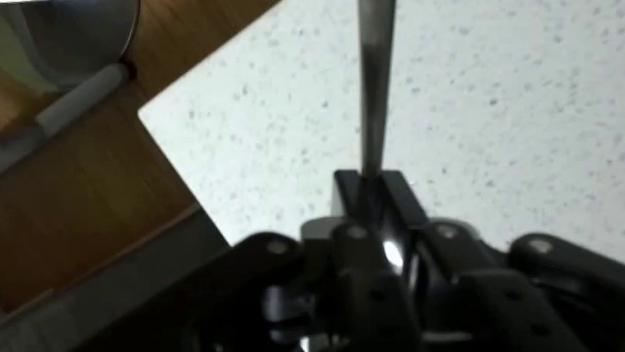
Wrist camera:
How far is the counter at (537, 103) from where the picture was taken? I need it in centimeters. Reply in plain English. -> The counter at (537, 103) sits 24.7 centimeters from the camera.
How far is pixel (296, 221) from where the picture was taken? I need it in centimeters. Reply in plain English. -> Pixel (296, 221) sits 28.5 centimeters from the camera.
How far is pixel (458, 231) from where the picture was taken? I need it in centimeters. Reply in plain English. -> Pixel (458, 231) sits 13.2 centimeters from the camera.
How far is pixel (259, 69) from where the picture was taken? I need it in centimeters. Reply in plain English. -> Pixel (259, 69) sits 26.4 centimeters from the camera.
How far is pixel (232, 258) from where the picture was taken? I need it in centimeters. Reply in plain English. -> Pixel (232, 258) sits 11.6 centimeters from the camera.
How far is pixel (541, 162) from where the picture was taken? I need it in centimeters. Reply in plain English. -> Pixel (541, 162) sits 25.4 centimeters from the camera.
